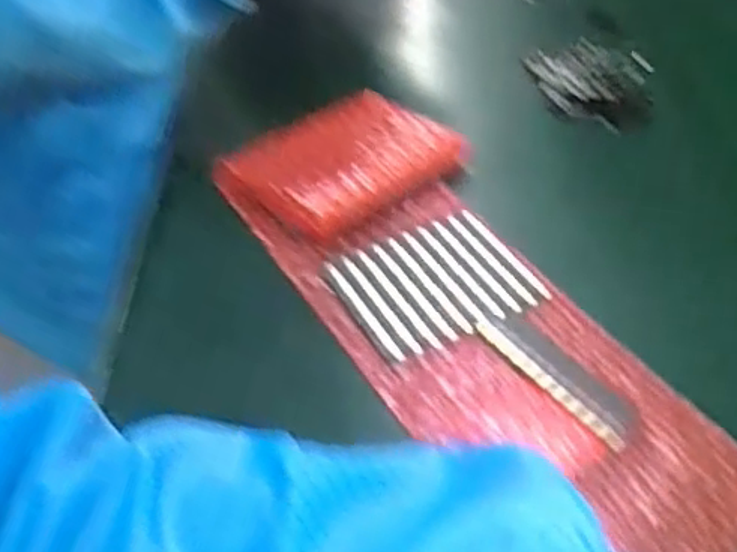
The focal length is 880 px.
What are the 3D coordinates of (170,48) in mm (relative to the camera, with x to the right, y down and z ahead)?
(-118, -137, 554)

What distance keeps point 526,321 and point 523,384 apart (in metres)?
0.04

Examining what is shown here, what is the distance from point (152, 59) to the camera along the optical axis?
55.4 centimetres

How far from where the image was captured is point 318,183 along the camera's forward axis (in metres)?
0.51

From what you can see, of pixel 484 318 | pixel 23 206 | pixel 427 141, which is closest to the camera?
pixel 484 318

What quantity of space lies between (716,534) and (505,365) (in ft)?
0.42

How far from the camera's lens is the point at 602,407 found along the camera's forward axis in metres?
0.40

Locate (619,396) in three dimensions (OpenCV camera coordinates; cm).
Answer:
(11.8, 5.7, 40.1)

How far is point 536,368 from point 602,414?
0.04 meters

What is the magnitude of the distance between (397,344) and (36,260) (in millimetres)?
434

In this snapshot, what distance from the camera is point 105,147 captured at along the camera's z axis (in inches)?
30.58

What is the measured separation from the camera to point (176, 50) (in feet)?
1.82

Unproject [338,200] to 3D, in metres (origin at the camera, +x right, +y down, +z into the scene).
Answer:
(-0.016, -0.042, 0.500)

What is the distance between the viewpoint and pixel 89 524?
0.907ft

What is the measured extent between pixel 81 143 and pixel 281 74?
0.25 meters

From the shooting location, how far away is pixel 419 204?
0.53m

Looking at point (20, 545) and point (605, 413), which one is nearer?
point (20, 545)

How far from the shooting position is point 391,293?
1.559 feet

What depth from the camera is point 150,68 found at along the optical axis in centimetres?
55.8

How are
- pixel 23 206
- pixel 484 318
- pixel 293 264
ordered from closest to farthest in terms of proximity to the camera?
pixel 484 318
pixel 293 264
pixel 23 206

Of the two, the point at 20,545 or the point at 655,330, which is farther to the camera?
the point at 655,330

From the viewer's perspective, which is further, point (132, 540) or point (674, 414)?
point (674, 414)
